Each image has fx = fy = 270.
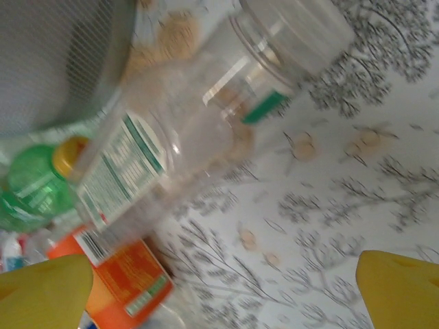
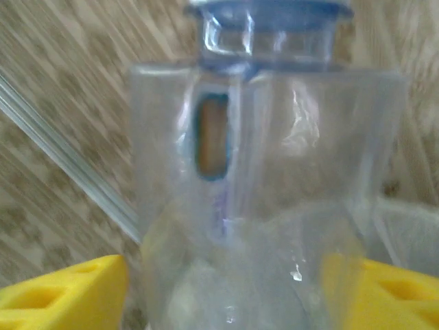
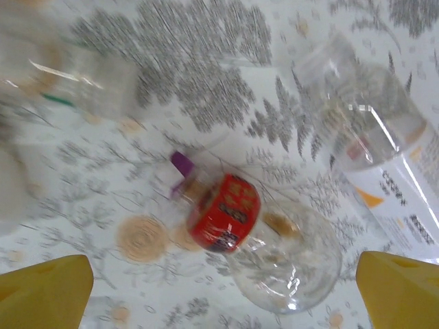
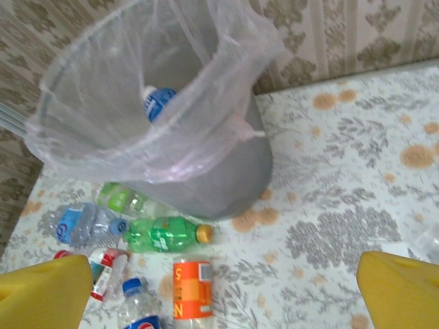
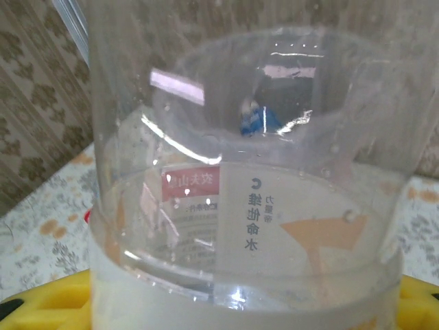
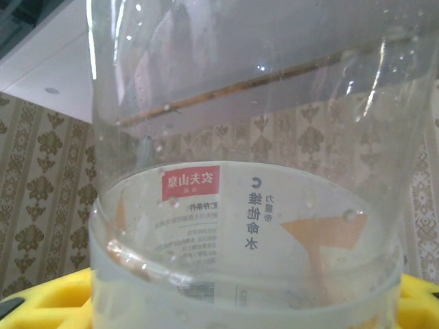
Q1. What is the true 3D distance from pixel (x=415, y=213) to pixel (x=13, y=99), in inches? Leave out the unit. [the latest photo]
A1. 39.3

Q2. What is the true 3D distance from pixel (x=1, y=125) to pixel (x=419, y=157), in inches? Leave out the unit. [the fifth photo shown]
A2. 36.2

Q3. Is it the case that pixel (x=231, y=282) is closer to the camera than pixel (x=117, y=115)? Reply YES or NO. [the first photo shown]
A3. NO

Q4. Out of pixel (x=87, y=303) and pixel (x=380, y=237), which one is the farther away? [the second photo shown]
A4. pixel (x=380, y=237)

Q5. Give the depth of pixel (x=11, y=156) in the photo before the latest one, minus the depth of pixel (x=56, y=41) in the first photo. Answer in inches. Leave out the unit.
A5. 21.2

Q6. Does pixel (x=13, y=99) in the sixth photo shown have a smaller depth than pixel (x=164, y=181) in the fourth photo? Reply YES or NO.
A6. NO

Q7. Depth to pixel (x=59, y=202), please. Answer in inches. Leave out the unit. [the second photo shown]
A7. 26.0

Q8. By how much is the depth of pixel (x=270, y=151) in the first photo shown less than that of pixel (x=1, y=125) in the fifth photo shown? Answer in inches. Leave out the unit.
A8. 19.5

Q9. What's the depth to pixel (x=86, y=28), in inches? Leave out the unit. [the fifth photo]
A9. 28.4

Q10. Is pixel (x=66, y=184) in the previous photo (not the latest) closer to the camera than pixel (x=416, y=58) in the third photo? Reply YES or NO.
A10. NO

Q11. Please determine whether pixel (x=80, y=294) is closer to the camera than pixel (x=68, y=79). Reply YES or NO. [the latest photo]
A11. YES

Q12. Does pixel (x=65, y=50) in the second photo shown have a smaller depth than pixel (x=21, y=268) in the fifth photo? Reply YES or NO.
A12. YES

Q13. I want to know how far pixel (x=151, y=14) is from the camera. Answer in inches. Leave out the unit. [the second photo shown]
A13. 12.6

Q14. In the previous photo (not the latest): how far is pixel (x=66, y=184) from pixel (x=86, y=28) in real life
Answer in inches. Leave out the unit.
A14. 16.7

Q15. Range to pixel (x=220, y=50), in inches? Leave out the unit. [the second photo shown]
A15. 12.0

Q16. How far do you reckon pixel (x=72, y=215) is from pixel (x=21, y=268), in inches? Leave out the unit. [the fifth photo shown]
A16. 5.2

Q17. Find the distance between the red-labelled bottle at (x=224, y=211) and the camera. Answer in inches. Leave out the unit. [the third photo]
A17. 6.7

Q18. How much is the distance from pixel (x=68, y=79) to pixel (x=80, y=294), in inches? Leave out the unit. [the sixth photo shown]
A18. 118.7

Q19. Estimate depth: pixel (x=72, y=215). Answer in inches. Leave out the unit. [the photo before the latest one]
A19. 23.6

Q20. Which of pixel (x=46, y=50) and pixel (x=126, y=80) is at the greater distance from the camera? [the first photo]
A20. pixel (x=126, y=80)

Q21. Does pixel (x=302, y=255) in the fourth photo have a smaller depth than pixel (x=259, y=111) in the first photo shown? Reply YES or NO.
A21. NO

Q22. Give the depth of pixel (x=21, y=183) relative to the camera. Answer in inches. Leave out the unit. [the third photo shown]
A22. 7.9

